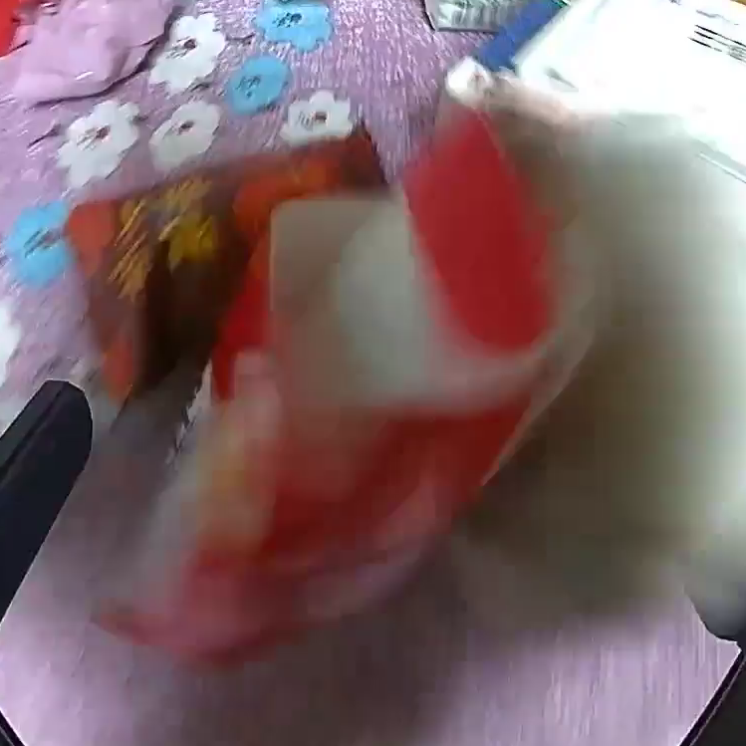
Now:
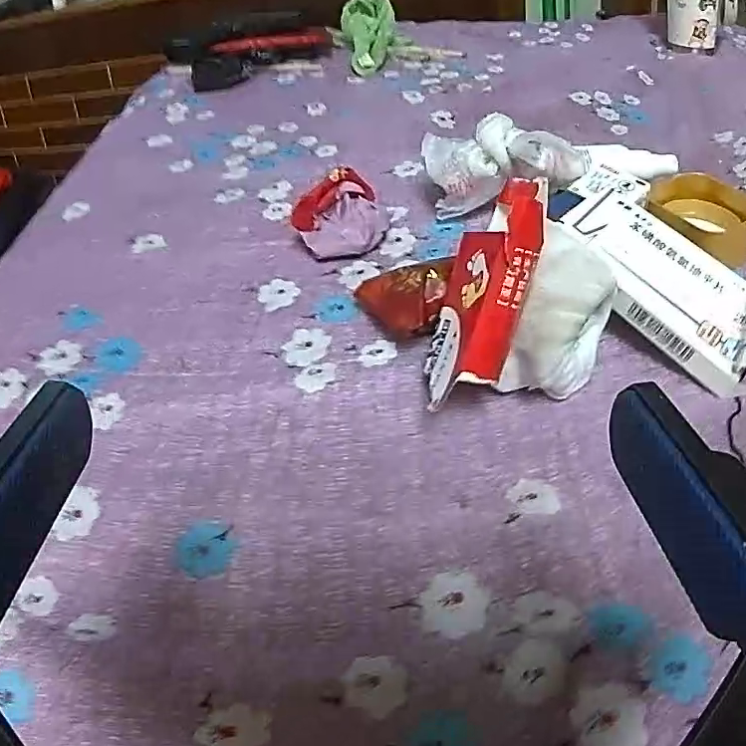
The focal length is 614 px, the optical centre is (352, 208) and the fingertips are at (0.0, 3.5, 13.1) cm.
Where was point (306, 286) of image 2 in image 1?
[2, 172]
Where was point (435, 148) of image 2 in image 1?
out of view
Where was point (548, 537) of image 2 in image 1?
out of view
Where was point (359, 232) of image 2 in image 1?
[90, 54]
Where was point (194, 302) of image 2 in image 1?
out of view
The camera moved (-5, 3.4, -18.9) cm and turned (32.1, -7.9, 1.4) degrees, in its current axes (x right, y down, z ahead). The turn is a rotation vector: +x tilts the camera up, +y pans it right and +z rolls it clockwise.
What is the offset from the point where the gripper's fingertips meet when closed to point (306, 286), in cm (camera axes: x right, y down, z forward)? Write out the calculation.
In image 1: (2, 172)
Lens distortion: noticeable, but triangulation still works here
Corrected for the turn = (2, 172) rotated by (-32.1, 7.9, -1.4) degrees = (73, 543)
Parallax in y = 543 - 286 = 257 px
Pixels from centre = 543 - 208 = 335 px
Depth = (focal length * move down - pixels from centre * move ahead) / parallax = (614 * 3.4 - 335 * (-18.9)) / 257 = (2087.6 - (-6331.5)) / 257 = 8419.1 / 257 = 32.8 cm
Right of the camera = (x - centre x) * depth / focal length = (306 - 352) * 32.8 / 614 = -2.5 cm
Down from the camera = (y - centre y) * depth / focal length = (286 - 208) * 32.8 / 614 = 4.2 cm
From the fingertips = (right, down, depth) - fingertips = (-2.5, 4.2, 32.8) - (0.0, 3.5, 13.1) = (-2.5, 0.7, 19.7) cm
Between the fingers? no
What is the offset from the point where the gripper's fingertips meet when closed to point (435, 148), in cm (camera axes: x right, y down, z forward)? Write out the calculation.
In image 1: out of view, so can't triangulate
Estimated depth: about 37.6 cm
Right of the camera = (x - centre x) * depth / focal length = (435 - 352) * 37.6 / 614 = 5.1 cm
Down from the camera = (y - centre y) * depth / focal length = (148 - 208) * 37.6 / 614 = -3.7 cm
From the fingertips = (right, down, depth) - fingertips = (5.1, -3.7, 37.6) - (0.0, 3.5, 13.1) = (5.1, -7.2, 24.5) cm
Between the fingers? no
